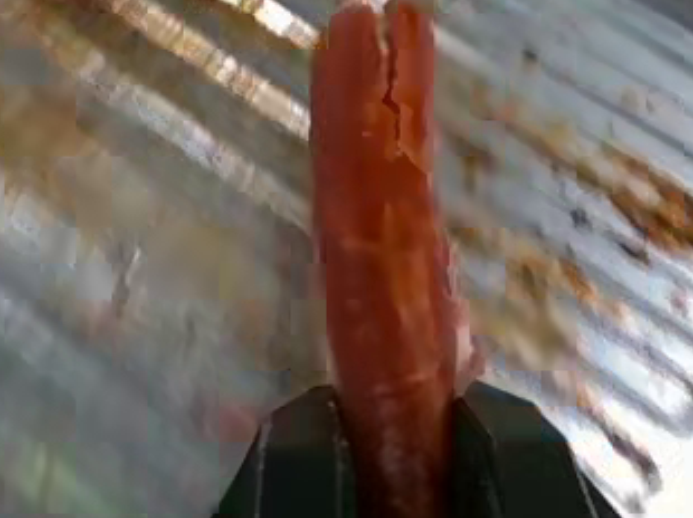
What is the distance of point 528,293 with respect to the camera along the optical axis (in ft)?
0.433

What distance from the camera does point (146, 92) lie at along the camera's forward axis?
0.470ft

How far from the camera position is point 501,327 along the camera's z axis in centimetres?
13.0

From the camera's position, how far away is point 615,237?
0.447 ft

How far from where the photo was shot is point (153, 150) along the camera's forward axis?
0.454 feet

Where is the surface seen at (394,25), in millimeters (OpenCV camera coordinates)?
(6, -27, 108)

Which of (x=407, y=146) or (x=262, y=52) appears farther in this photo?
(x=262, y=52)

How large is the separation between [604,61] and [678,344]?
49mm

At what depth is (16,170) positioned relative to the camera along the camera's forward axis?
13.6 cm

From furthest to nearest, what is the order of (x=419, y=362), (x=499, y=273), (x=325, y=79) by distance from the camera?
(x=499, y=273) > (x=325, y=79) > (x=419, y=362)

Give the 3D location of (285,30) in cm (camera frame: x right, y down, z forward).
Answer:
(-1.0, -3.7, 14.9)

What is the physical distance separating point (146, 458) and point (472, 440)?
0.189 feet

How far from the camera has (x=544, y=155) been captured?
5.57 inches

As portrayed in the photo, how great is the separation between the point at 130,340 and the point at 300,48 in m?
0.055

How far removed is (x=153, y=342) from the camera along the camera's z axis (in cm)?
12.6

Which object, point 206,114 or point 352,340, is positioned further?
point 206,114

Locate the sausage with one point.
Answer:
(387, 269)
